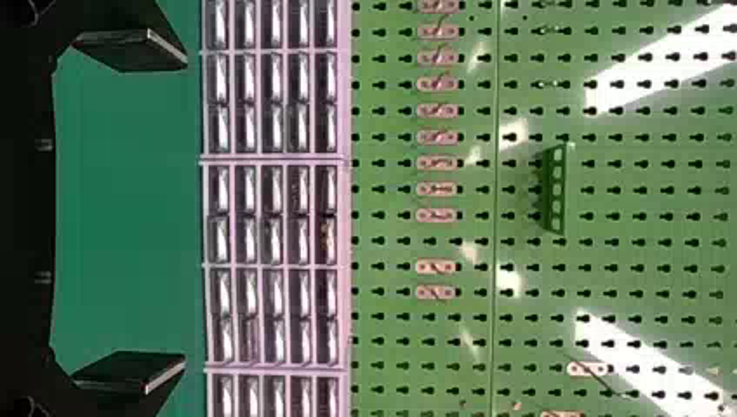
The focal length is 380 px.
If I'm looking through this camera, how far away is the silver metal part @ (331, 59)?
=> 56.1 centimetres
